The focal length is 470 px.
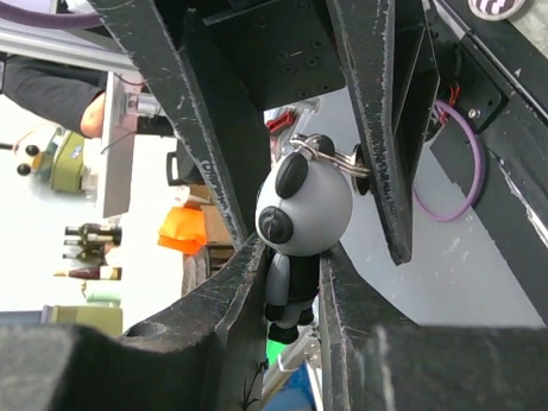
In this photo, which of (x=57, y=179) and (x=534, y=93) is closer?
(x=534, y=93)

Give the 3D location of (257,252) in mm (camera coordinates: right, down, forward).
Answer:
(-4, 12, 121)

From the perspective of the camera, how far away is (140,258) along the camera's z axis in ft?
8.532

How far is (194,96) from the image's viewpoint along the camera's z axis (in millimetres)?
144

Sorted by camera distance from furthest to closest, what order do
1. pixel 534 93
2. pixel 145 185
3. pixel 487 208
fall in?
pixel 145 185
pixel 487 208
pixel 534 93

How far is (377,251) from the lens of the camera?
2.189 feet

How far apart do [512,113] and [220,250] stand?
6.603 feet

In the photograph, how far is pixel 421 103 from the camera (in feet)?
0.543

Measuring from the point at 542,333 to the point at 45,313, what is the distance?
95.99 inches

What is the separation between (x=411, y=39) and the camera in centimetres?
15.1

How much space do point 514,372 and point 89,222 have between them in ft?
9.679

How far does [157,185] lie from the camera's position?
2.864m

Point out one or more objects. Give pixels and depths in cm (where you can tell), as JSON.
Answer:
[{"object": "panda charm", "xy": [302, 209], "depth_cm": 11.3}, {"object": "small ring", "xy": [348, 169]}]

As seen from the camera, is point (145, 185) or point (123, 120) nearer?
point (123, 120)

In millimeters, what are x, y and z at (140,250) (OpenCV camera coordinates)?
(-722, 240, 2631)

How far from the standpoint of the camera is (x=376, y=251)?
2.200ft

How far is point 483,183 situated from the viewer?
1.615 ft

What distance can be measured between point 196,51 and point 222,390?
0.113m
